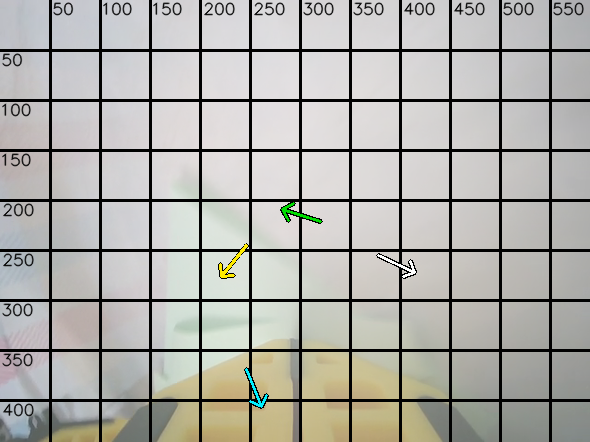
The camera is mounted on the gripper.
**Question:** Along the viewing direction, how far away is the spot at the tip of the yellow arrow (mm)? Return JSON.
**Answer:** {"value_mm": 103}

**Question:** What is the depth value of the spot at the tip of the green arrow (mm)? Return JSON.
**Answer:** {"value_mm": 84}

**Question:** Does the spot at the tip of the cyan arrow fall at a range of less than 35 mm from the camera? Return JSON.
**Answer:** {"value": false}

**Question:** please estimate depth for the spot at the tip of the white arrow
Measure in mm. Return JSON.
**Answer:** {"value_mm": 67}

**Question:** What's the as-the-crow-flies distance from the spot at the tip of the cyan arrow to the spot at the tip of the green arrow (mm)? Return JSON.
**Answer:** {"value_mm": 41}

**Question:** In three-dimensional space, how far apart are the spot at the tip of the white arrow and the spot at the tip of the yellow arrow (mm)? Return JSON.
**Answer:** {"value_mm": 56}

